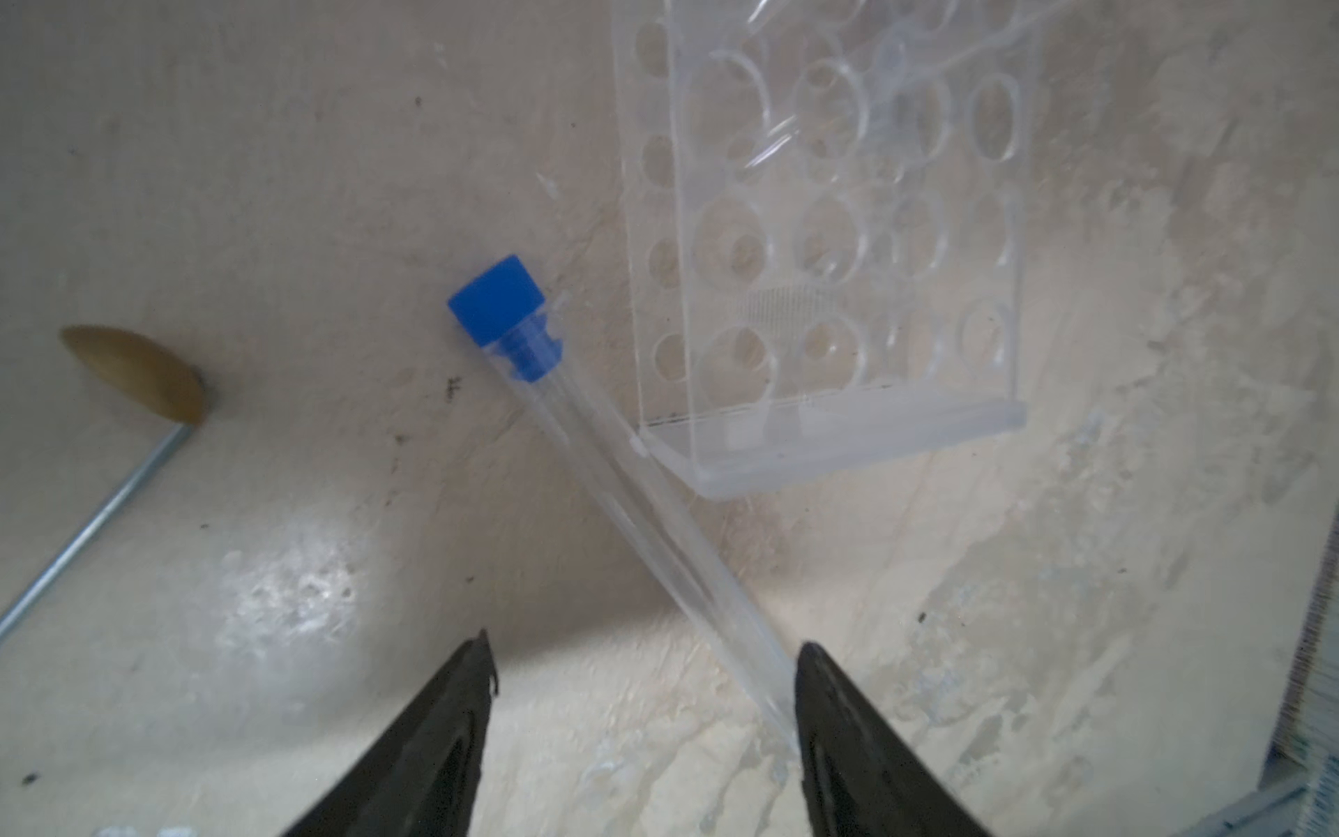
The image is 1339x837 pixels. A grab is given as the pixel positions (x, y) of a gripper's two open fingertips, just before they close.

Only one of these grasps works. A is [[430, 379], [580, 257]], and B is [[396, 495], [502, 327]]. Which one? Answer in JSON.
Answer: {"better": "A", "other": "finger_hits_object"}

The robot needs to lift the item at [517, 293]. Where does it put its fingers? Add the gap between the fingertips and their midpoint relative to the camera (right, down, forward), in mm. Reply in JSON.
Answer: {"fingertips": [[339, 359], [637, 278]], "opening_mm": 59, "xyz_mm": [-29, -16, 94]}

